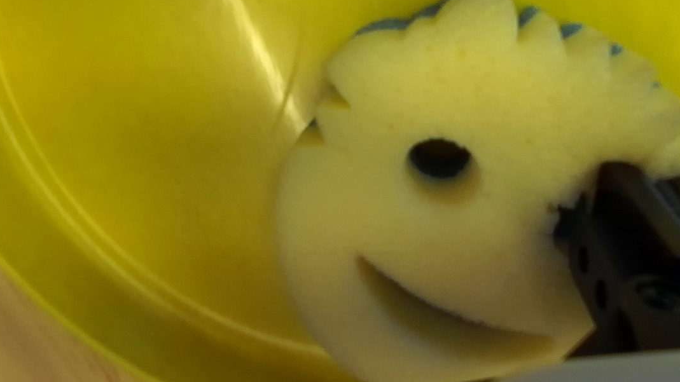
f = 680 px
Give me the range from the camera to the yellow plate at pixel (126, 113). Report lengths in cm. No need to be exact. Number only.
20
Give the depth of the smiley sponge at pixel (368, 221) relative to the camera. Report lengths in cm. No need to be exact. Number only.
17
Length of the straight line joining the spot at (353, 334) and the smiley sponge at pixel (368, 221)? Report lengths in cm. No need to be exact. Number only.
3
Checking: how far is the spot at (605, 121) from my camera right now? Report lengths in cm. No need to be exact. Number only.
15
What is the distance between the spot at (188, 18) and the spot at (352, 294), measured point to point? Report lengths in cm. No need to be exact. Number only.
9
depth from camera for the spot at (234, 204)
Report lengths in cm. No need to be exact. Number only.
20
